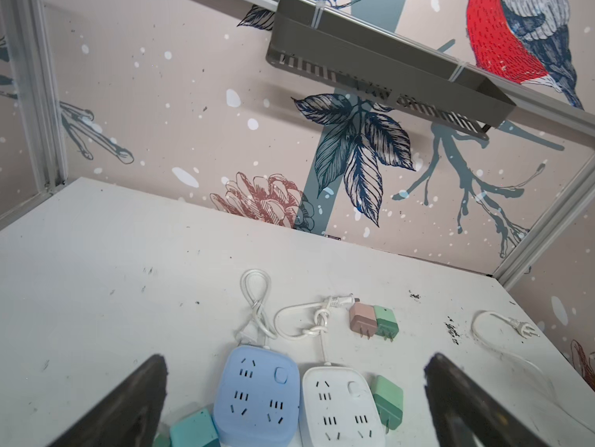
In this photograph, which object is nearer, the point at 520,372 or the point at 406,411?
the point at 406,411

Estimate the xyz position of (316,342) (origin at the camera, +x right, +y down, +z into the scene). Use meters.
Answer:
(0.030, 0.179, 0.430)

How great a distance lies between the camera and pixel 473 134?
1.474 ft

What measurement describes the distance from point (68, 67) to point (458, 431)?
71.5 centimetres

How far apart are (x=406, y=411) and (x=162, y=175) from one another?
62.9cm

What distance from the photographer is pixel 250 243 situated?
0.574 m

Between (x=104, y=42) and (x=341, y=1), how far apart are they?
44.1 centimetres

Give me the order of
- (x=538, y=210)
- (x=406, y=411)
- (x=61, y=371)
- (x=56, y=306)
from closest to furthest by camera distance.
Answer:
(x=61, y=371), (x=56, y=306), (x=406, y=411), (x=538, y=210)

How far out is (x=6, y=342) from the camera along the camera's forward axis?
30.3 centimetres

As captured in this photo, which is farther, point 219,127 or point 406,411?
point 219,127

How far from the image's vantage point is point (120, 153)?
0.574 meters

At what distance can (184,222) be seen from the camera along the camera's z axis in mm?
560

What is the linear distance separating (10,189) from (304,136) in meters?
0.590

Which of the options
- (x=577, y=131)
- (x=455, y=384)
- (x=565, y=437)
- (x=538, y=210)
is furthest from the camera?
(x=538, y=210)

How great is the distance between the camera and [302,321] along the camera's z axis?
0.454 metres

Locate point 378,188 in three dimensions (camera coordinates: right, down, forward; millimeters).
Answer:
(202, -83, 667)

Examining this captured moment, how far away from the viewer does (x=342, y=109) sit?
1.862 feet

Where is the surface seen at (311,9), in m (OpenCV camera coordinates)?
(0.022, -0.328, 0.423)

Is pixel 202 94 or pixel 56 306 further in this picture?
pixel 202 94

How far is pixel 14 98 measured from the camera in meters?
0.462

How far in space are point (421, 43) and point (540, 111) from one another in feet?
0.939

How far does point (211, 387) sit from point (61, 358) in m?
0.176

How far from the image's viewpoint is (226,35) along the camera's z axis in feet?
1.585
